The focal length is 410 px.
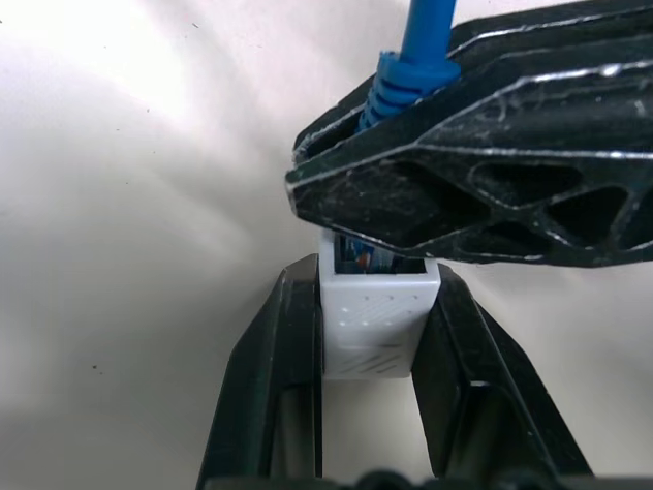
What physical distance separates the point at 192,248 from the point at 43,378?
4.1 cm

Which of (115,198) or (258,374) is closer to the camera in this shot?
(258,374)

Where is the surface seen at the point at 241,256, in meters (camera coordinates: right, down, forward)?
(-0.020, 0.003, 0.097)

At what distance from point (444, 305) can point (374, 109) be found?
0.118 feet

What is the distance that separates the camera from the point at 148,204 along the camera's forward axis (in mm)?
94

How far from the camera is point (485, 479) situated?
0.063 m

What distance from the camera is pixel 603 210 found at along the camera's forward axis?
0.056 m

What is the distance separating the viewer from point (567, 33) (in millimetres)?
59

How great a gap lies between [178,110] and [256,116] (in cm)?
1.9

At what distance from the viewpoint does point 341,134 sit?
0.067m

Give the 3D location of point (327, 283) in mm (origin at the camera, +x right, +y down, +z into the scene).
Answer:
(0, 7, 70)

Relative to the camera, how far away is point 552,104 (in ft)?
0.171

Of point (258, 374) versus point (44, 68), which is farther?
point (44, 68)

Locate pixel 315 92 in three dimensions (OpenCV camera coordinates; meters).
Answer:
(-0.003, -0.040, 0.107)

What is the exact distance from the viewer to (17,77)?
89mm

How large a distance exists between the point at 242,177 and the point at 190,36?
37 mm

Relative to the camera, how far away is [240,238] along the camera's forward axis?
9.8 centimetres

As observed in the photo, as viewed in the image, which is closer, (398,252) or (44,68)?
(398,252)

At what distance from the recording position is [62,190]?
8.9 centimetres

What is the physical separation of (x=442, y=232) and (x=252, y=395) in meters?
0.037
